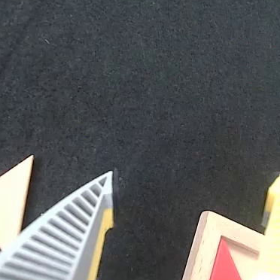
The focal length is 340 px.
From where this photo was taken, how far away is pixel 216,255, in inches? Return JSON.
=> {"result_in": 7.1}
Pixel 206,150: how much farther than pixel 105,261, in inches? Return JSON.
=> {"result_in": 1.4}
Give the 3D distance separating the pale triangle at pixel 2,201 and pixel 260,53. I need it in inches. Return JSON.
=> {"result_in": 7.4}
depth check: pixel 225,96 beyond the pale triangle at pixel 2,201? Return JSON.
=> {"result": true}
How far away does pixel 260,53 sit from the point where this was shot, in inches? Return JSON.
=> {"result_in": 9.3}
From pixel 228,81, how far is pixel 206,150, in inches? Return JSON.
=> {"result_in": 2.0}
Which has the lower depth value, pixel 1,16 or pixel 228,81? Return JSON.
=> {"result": "pixel 1,16"}
